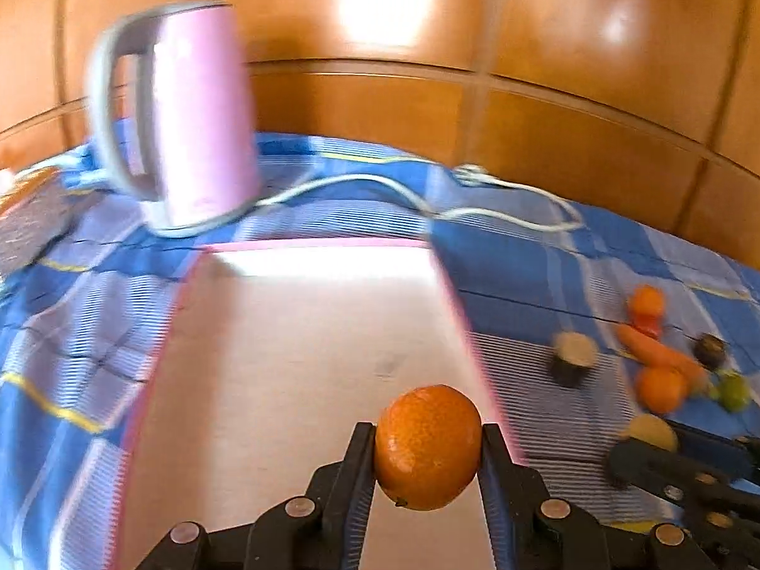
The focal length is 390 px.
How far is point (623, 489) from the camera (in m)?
0.20
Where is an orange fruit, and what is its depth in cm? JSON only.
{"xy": [426, 454], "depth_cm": 9.9}
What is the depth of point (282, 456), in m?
0.18
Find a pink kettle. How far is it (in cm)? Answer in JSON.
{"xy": [192, 170], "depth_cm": 29.8}
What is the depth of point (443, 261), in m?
0.35
